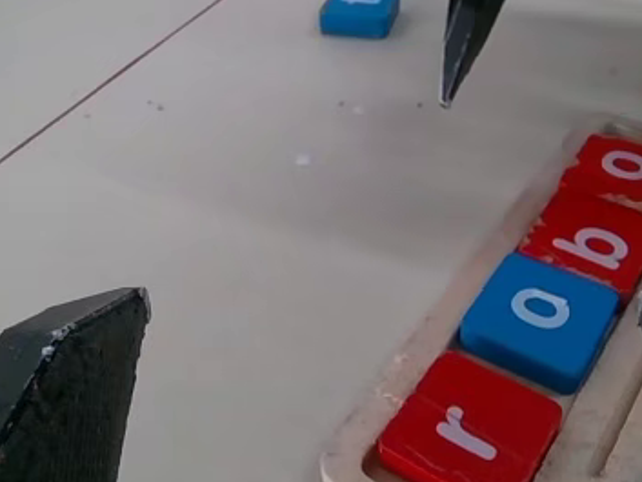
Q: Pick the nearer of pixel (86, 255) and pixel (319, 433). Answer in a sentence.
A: Looking at pixel (86, 255) and pixel (319, 433), the camera sits closer to pixel (319, 433).
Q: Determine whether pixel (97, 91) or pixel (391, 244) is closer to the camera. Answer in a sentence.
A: Looking at pixel (97, 91) and pixel (391, 244), the camera sits closer to pixel (391, 244).
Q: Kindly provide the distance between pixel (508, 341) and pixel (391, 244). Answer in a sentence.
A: The actual distance between pixel (508, 341) and pixel (391, 244) is close to 2.1 inches.
